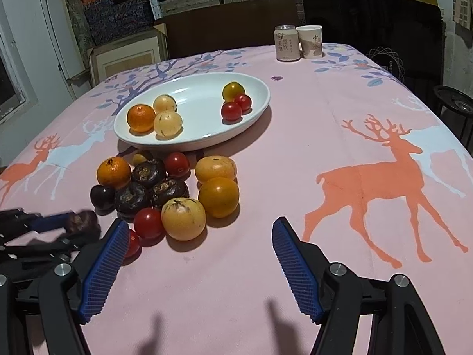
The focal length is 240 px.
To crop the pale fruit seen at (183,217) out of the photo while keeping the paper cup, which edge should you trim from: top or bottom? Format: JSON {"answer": "bottom"}
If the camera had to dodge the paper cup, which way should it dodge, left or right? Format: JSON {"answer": "left"}
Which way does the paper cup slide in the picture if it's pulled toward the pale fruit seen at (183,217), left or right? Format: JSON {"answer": "left"}
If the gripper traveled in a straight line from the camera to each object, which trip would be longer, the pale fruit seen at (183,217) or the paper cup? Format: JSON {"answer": "the paper cup"}
